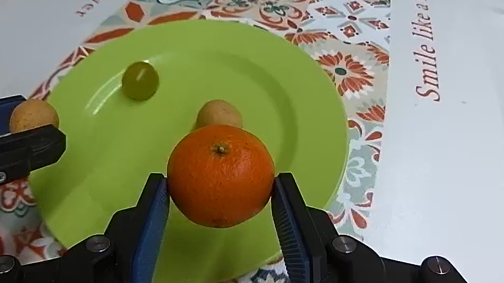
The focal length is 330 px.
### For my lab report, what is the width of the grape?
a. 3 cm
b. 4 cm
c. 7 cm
a

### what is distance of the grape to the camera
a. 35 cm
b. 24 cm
b

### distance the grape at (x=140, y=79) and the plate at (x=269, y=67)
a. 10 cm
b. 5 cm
a

